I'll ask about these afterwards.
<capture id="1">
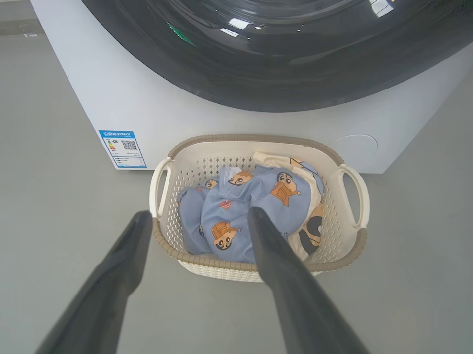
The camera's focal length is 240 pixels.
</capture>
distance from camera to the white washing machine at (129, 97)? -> Maybe 36.4 centimeters.
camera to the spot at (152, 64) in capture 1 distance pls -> 28.4 centimeters from the camera.
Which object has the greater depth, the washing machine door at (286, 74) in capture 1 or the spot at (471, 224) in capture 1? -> The spot at (471, 224) in capture 1, it's more distant.
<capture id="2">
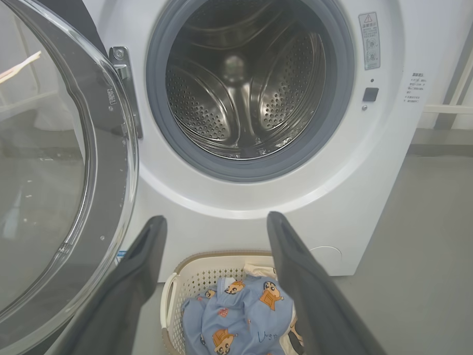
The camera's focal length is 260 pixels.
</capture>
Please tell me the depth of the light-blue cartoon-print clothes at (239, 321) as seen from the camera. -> About 45.7 centimeters.
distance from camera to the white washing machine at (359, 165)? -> Around 47.7 centimeters.
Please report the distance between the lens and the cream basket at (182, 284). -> Looks like 51.9 centimeters.
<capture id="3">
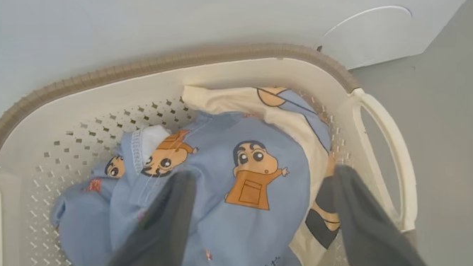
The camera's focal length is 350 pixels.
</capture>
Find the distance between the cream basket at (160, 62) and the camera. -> Approximately 28.5 centimeters.
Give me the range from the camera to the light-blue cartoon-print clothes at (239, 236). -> The camera is 24.1 centimeters from the light-blue cartoon-print clothes at (239, 236).
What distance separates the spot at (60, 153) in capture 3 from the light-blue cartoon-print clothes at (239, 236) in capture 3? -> Roughly 17.7 centimeters in a straight line.
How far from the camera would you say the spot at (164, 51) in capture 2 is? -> Looks like 36.0 centimeters.
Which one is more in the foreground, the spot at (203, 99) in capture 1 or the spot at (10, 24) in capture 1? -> That's the spot at (203, 99) in capture 1.
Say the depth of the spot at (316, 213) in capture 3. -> Around 33.1 centimeters.
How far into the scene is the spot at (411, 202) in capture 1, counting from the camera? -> The depth is 52.7 centimeters.
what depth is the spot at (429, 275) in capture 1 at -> It's about 44.3 centimeters away.
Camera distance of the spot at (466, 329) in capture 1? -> It's about 39.3 centimeters away.
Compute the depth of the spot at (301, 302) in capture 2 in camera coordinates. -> Maybe 7.5 centimeters.
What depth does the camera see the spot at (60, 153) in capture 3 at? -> Around 31.5 centimeters.
